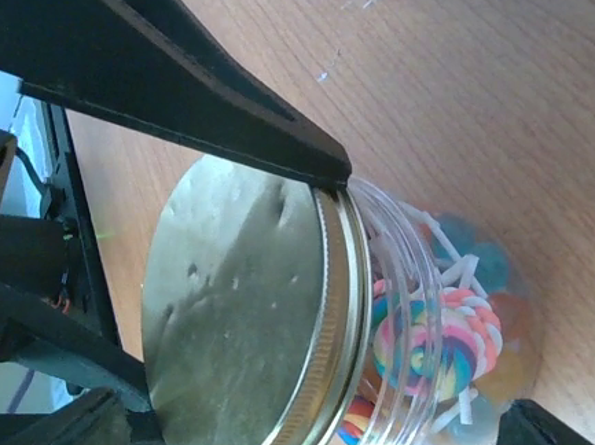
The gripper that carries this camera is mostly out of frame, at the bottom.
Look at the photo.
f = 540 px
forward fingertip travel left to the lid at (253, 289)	3.0 centimetres
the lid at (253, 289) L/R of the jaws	left
